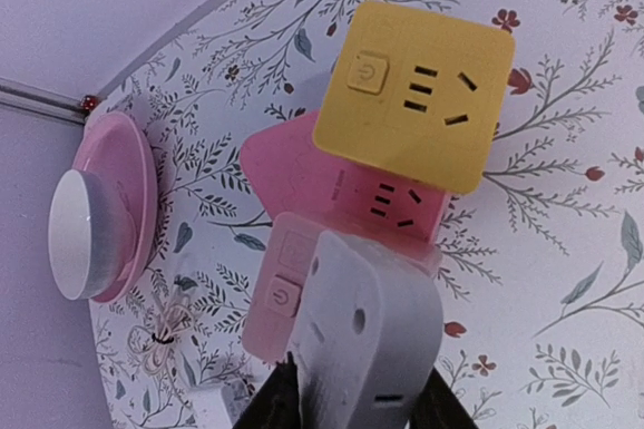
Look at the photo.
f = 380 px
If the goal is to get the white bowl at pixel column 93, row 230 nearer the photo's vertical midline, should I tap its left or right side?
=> left
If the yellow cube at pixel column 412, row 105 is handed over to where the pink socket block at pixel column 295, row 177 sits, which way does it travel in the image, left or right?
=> left
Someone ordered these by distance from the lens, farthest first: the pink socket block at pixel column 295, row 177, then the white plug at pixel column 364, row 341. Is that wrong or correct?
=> correct
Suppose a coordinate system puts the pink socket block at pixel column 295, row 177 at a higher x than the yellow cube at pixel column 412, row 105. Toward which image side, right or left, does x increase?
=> left
